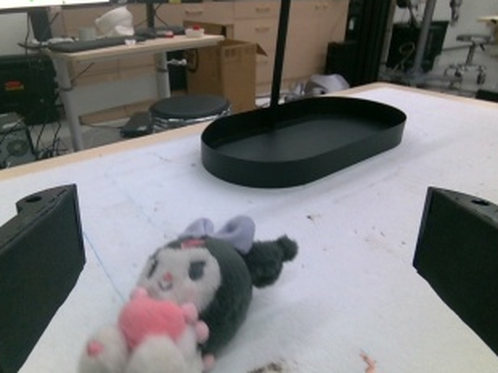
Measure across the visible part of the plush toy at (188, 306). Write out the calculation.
Physical size ≈ 5.7 cm
Edges: (141, 271), (230, 338)
Size in the image = sqrt((230 - 141)^2 + (338 - 271)^2) = 111 px
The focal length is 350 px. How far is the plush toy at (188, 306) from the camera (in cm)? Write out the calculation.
Depth = focal length * physical size / size in the image = 350 * 5.7 / 111 = 18.0 cm
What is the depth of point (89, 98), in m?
1.862
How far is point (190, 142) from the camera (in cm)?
46.5
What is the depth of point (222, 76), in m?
2.186
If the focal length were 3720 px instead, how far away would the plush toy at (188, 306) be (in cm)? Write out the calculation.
Depth = focal length * physical size / size in the image = 3720 * 5.7 / 111 = 191.0 cm
